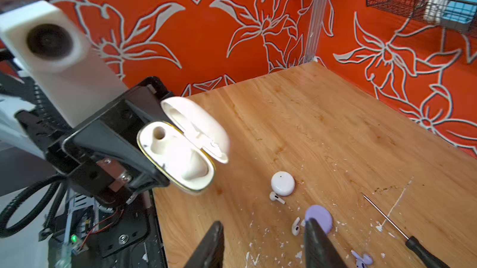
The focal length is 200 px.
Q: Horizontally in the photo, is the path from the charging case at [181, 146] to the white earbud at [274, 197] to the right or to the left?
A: right
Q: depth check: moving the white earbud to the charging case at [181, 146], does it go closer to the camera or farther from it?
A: closer
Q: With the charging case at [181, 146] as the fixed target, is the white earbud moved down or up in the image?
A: up
